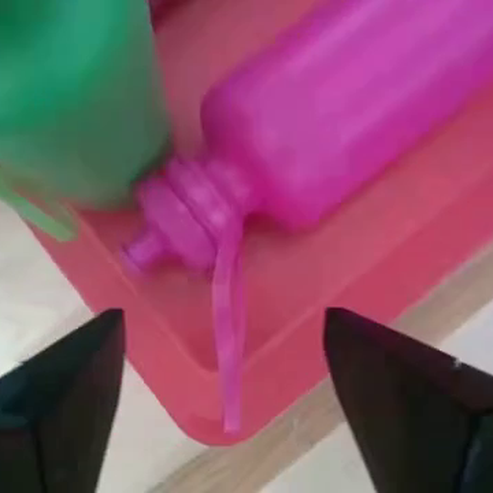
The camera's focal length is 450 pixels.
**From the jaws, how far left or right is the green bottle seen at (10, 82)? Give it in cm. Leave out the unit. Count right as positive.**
-5.1

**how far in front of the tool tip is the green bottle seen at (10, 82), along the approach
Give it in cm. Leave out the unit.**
1.1

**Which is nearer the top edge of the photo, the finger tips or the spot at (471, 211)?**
the spot at (471, 211)

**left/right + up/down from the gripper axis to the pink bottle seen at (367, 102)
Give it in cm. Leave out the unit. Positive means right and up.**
[5.9, 5.1]

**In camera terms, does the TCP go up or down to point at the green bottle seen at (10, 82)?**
up

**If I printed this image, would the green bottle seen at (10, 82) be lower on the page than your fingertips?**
no

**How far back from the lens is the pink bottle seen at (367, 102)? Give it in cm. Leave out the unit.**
17.3

